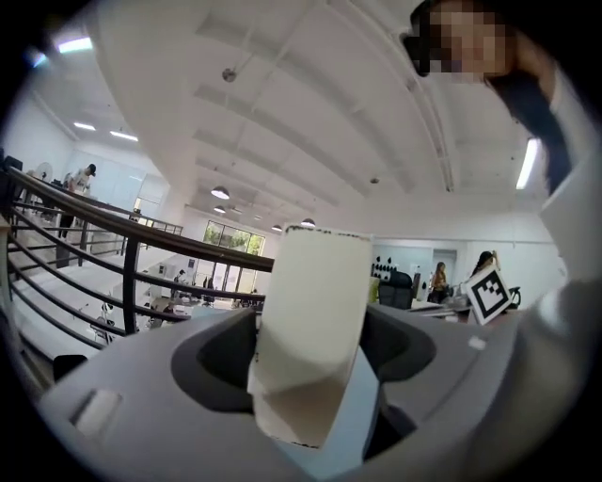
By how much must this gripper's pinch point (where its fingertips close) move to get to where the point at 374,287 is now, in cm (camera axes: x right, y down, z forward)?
(71.0, 45.2, 119.8)

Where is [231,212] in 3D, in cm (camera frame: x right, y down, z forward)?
(-320.6, -114.0, 585.3)

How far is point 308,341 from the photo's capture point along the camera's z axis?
90mm

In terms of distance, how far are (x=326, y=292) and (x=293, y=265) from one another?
0.101ft

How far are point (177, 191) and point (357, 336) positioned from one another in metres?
6.553

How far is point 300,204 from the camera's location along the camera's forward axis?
5.839 meters

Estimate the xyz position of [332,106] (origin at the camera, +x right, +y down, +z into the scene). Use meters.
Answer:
(0.452, -2.082, 1.747)

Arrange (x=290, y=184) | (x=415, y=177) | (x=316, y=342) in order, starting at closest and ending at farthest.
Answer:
1. (x=316, y=342)
2. (x=415, y=177)
3. (x=290, y=184)

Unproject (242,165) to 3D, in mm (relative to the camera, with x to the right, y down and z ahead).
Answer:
(-1946, -2294, 3976)

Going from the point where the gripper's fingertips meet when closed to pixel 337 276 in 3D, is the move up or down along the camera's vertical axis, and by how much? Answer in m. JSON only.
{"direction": "up", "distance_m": 0.026}

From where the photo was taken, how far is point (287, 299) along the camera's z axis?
9.7cm

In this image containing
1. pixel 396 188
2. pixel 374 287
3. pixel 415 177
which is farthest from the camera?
pixel 396 188

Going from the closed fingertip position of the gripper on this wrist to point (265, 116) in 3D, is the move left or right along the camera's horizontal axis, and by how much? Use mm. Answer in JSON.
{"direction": "left", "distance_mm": 821}

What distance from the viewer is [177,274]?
188.59 inches

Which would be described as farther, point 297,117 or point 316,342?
point 297,117

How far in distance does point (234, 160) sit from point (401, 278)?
4901 mm

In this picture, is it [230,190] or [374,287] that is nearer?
[374,287]

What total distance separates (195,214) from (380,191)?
7.190 meters

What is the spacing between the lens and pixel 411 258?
4.187m

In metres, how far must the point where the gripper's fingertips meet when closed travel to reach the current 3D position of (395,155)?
3.582

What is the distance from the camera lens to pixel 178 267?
16.009 ft

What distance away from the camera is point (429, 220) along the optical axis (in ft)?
9.162

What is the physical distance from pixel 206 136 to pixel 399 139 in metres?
4.590

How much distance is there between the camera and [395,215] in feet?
11.661

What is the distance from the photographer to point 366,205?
4.379 metres

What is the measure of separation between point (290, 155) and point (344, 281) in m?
4.109

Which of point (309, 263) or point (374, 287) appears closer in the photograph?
point (309, 263)
